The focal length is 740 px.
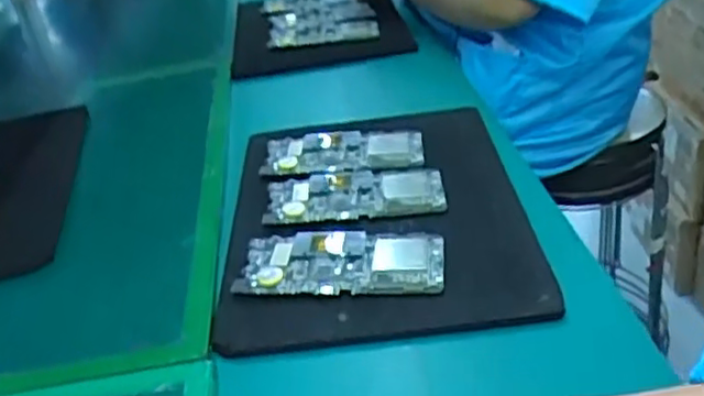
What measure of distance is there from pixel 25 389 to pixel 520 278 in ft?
1.14

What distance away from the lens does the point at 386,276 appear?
0.54 m

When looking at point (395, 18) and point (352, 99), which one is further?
point (395, 18)

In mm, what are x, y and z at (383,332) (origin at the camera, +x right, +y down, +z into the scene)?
(21, 92, 503)

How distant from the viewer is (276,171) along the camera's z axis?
70.0 centimetres

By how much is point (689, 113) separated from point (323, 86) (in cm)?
99.0

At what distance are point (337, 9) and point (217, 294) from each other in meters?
0.71

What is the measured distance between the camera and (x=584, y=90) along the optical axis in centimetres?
102.0

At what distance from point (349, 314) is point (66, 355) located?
0.20 metres

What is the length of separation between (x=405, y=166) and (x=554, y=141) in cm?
43.7

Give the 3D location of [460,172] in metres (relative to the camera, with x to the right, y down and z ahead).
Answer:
(0.098, -0.023, 0.666)

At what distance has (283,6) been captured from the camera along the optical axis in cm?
119.2

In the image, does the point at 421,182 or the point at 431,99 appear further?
the point at 431,99

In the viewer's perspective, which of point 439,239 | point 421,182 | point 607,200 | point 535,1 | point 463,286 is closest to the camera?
point 463,286

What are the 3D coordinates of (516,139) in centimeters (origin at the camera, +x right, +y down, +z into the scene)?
(22.9, -8.2, 102.3)

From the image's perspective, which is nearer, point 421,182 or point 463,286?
point 463,286

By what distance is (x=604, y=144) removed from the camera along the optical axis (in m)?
1.11

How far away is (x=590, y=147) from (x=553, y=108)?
0.405 ft

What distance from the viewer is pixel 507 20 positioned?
97.3cm

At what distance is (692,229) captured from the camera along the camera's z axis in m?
1.47

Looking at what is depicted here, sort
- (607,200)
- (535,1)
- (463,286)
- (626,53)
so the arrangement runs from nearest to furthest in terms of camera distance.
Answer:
(463,286) → (535,1) → (626,53) → (607,200)

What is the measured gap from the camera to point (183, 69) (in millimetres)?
969

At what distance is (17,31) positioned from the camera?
1.50 metres
